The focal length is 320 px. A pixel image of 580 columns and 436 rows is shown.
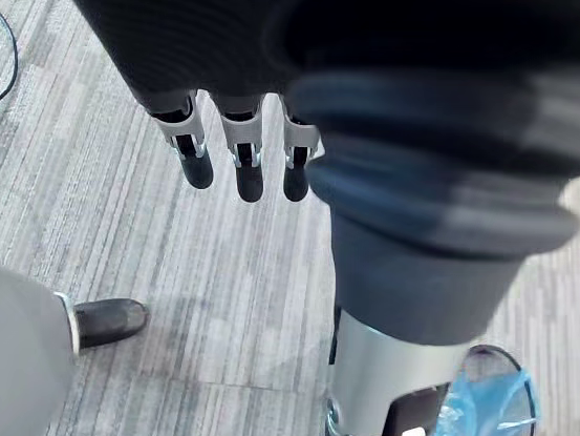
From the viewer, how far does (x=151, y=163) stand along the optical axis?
560 millimetres

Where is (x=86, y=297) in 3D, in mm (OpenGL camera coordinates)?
(-296, -118, -481)

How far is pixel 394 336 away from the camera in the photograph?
0.064m

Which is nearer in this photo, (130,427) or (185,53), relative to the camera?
(185,53)

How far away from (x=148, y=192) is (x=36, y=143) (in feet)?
0.553

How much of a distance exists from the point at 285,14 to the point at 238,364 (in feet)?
1.801

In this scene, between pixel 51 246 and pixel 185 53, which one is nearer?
pixel 185 53

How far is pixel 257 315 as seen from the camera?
55.2 centimetres

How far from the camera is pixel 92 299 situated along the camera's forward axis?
1.584ft

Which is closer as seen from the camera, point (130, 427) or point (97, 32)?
point (97, 32)

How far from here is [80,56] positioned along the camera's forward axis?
0.569m

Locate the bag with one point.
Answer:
[486, 420]

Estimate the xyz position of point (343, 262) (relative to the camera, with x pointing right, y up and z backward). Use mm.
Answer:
(12, -10, -67)

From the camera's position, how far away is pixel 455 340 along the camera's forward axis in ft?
0.207

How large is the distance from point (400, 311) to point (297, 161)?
0.102m

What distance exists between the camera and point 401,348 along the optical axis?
65mm

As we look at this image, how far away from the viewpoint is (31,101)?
20.87 inches
